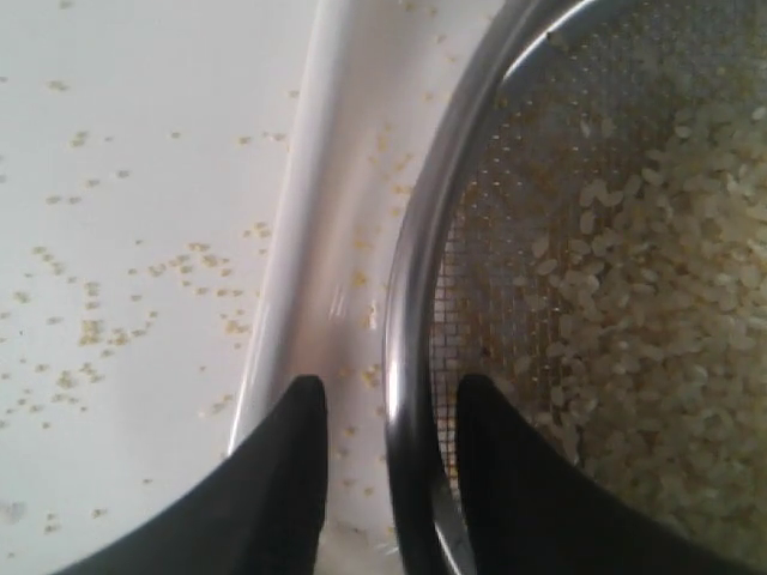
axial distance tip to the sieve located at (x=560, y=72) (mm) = 36
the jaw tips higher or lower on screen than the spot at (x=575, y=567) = higher
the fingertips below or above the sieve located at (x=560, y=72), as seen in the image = below
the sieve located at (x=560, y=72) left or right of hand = right
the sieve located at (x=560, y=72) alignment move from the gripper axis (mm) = right 38, up 65
